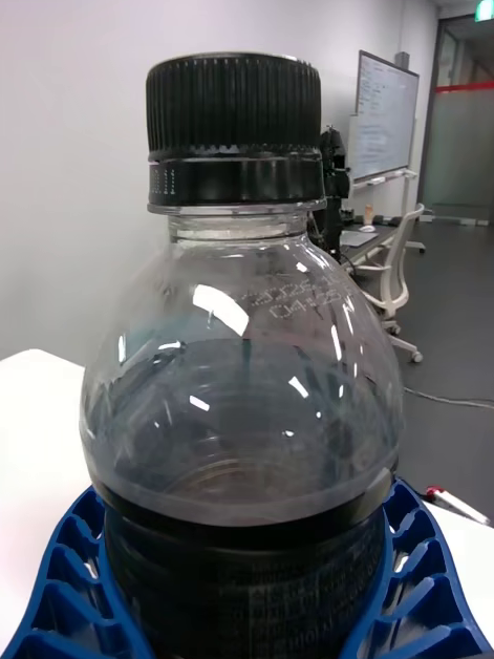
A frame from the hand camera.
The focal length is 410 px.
Distance from camera: which is greater, the spot at pixel (31, 83) or the spot at pixel (274, 1)? The spot at pixel (274, 1).
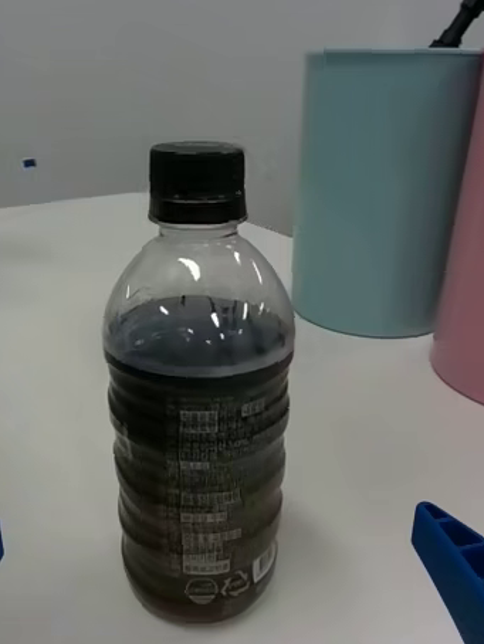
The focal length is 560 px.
Distance from camera: which is greater, the spot at pixel (227, 346) or the spot at pixel (425, 114)? The spot at pixel (425, 114).
